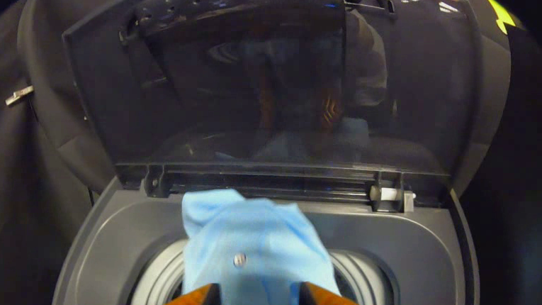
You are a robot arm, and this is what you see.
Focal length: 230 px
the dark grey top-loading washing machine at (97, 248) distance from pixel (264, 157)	8.1 inches
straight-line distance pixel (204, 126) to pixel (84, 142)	27.6 inches
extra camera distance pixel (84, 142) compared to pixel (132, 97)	16.4 inches
